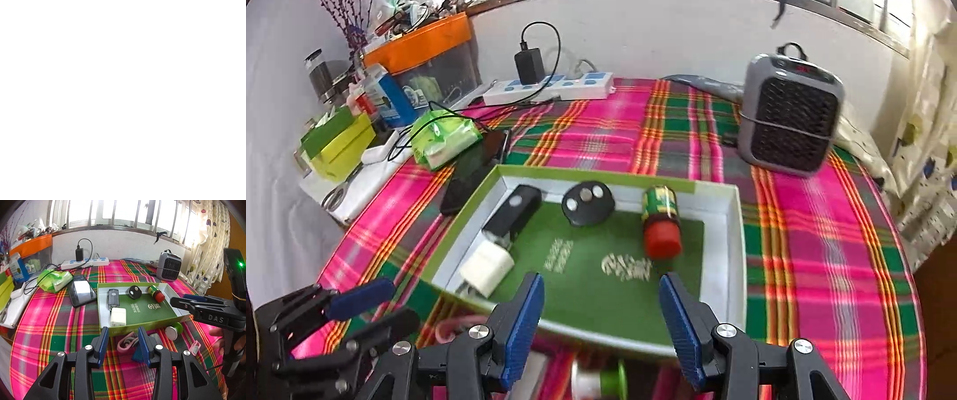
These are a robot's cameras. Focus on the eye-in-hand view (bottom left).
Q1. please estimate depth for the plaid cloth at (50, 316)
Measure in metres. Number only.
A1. 0.189

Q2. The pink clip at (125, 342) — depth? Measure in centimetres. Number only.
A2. 16.7

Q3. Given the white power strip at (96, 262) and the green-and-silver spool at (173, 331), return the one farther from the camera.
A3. white power strip

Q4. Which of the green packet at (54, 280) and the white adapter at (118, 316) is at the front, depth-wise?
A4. white adapter

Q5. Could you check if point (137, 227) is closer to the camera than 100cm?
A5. yes

